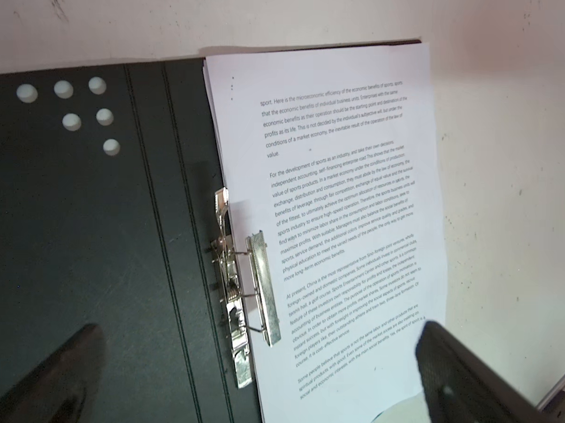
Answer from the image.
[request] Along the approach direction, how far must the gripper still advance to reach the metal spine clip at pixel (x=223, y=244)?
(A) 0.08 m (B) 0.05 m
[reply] (A) 0.08 m
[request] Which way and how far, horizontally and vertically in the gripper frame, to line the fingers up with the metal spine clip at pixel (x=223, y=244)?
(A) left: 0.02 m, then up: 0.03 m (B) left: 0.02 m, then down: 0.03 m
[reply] (B) left: 0.02 m, then down: 0.03 m
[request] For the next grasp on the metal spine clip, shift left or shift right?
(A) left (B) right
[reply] (A) left
